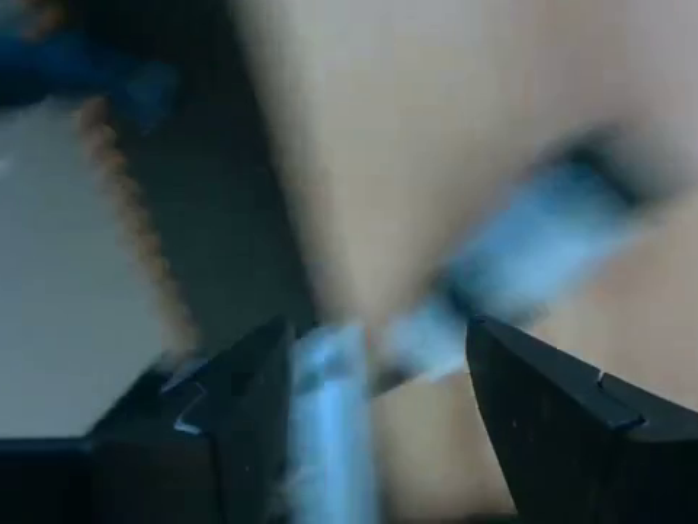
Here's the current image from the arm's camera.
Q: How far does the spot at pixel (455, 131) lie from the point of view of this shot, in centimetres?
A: about 16.8 cm
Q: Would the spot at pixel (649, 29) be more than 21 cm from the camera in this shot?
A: nope
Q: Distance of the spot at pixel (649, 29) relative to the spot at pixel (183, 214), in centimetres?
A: about 17.6 cm
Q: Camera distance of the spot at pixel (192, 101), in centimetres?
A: about 17.4 cm
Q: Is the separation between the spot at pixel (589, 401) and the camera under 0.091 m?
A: yep
